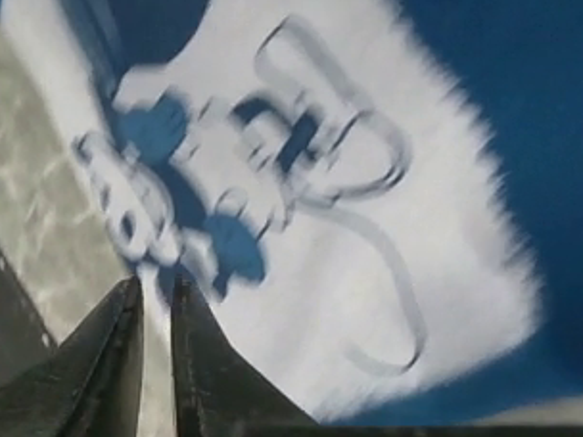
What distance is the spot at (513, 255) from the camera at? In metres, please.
Maybe 0.182 metres.
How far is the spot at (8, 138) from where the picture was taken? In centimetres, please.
36.7 centimetres from the camera.
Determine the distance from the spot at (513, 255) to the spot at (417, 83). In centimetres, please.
They're about 4.6 centimetres apart.
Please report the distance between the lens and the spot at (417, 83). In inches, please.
Roughly 7.3 inches from the viewpoint.
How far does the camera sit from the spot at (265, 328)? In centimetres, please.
About 24.3 centimetres from the camera.
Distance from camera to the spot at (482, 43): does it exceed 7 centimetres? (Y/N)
Y
